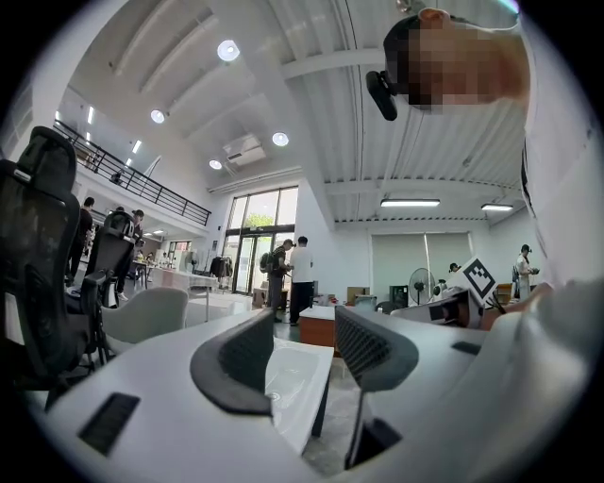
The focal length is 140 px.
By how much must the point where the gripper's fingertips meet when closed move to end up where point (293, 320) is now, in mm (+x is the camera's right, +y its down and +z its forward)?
(-195, 1540, 2497)

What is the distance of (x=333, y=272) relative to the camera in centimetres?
394.7

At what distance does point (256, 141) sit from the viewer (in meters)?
4.271

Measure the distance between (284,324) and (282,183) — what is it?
15.963ft

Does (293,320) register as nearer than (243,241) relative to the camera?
Yes

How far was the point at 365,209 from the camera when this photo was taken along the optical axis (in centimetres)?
334.3

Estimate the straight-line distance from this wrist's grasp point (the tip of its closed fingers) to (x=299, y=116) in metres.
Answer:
1.778

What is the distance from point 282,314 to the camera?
3134mm

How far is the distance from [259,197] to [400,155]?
5.574m

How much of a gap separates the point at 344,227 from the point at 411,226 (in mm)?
2041

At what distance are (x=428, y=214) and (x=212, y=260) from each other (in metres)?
7.505

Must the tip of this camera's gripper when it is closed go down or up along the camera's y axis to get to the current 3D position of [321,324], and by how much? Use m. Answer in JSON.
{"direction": "down", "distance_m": 0.889}

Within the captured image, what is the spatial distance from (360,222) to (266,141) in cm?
442.8

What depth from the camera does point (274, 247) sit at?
5.068 m

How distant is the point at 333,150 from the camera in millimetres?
1789

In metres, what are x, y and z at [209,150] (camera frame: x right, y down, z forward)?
(-4.138, -3.992, 5.029)

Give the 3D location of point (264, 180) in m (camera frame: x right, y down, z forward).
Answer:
(-1.573, -2.494, 5.582)

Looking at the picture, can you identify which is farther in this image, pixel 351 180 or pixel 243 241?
pixel 243 241

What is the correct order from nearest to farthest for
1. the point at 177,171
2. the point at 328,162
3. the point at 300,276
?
the point at 328,162
the point at 300,276
the point at 177,171

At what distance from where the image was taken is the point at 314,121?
54.01 inches

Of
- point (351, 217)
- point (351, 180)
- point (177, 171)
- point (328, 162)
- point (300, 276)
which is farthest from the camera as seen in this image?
point (177, 171)

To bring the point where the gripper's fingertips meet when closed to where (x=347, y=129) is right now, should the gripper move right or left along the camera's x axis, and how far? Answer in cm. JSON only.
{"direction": "right", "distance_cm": 54.7}

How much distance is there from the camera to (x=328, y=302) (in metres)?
3.316

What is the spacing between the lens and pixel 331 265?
401.4cm

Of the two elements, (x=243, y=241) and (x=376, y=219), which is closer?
(x=376, y=219)

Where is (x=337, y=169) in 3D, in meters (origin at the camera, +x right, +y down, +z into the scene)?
(0.572, -1.165, 2.157)

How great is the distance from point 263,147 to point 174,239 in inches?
271.82
